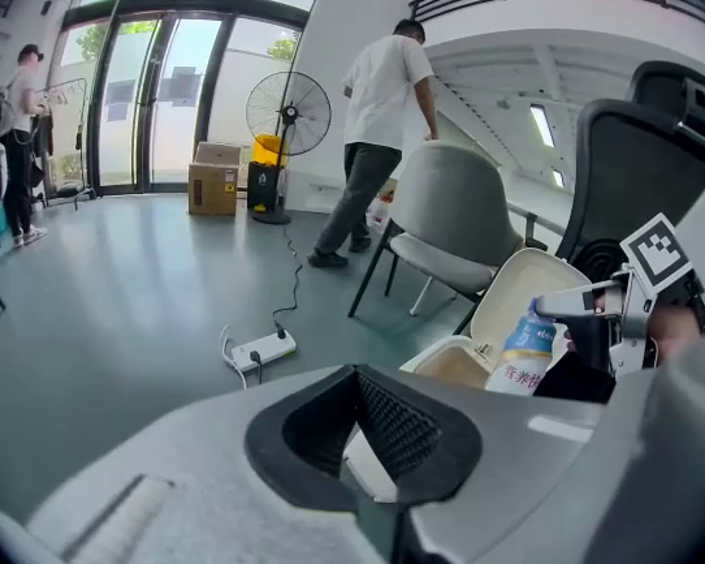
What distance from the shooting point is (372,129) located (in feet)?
2.971

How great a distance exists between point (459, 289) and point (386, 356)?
16.12 inches

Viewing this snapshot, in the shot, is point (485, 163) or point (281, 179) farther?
point (281, 179)

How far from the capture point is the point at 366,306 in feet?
3.558

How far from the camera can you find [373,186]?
107.9 cm

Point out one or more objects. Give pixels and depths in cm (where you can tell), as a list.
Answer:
- person (383, 137): 91.8 cm
- fan (288, 117): 139.8 cm
- bin (452, 360): 38.9 cm
- bottle (522, 351)

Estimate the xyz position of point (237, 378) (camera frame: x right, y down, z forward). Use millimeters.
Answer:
(-380, 323, 568)

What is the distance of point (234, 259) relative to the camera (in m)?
1.133

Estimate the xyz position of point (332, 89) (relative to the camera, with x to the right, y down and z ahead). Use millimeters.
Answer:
(-261, -2424, 1840)

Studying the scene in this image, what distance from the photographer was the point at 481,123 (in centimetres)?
313.2

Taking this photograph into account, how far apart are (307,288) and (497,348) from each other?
0.935 metres

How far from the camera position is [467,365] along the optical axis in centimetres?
37.7

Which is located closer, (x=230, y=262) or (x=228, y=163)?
(x=230, y=262)

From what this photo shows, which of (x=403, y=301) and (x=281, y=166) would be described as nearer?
(x=403, y=301)

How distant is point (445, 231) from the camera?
49.5cm

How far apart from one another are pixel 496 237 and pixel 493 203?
0.102 metres

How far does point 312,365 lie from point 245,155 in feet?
8.776

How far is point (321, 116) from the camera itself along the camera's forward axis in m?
1.602
